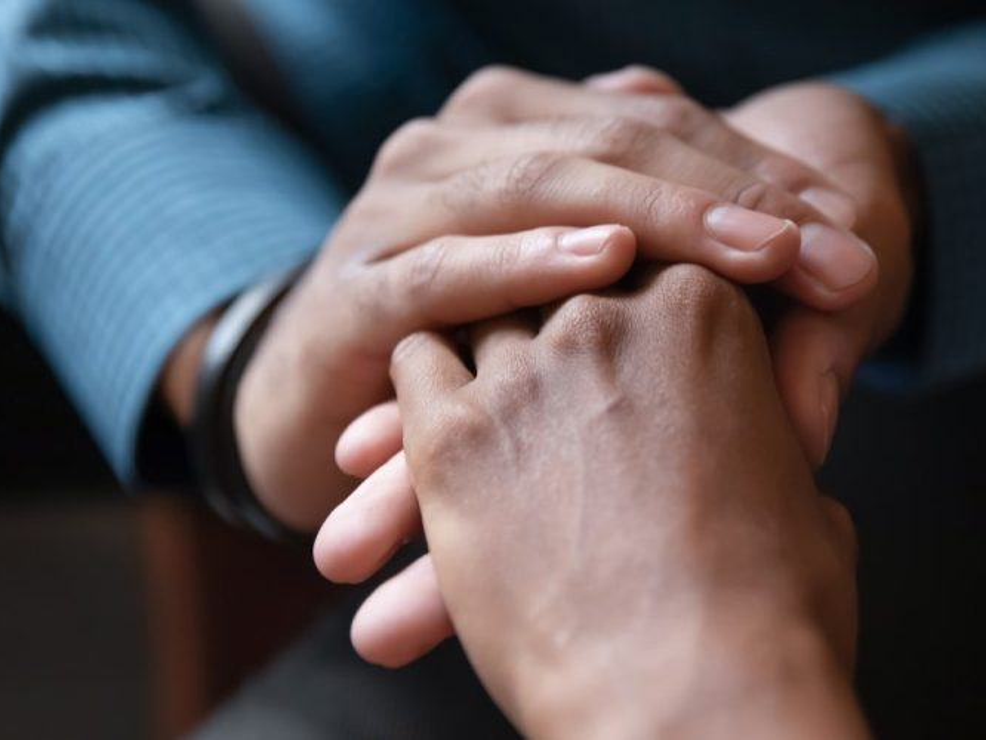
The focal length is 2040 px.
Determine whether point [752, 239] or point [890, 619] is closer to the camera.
point [752, 239]
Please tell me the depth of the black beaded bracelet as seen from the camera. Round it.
0.47 m
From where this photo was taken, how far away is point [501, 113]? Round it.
0.46 m
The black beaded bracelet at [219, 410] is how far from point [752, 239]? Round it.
0.14 m
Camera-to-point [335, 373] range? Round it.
0.43 m
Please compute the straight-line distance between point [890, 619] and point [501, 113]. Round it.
0.15 m
